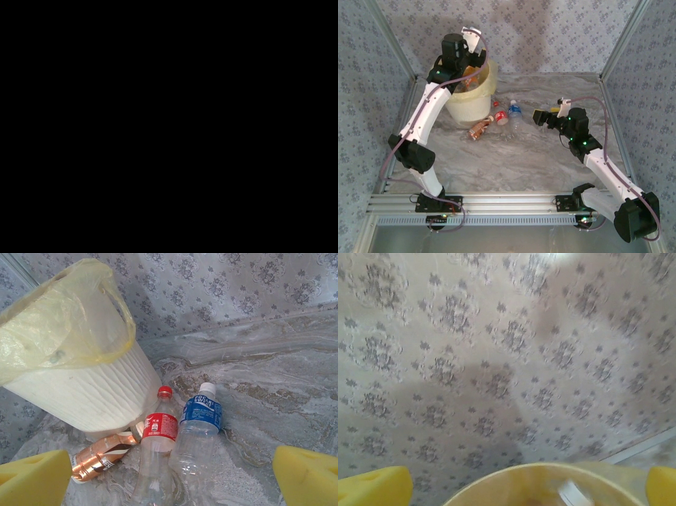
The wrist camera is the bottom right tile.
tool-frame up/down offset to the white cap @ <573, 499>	Down 13.6 cm
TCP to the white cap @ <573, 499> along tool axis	10.5 cm
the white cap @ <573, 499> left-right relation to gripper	Right
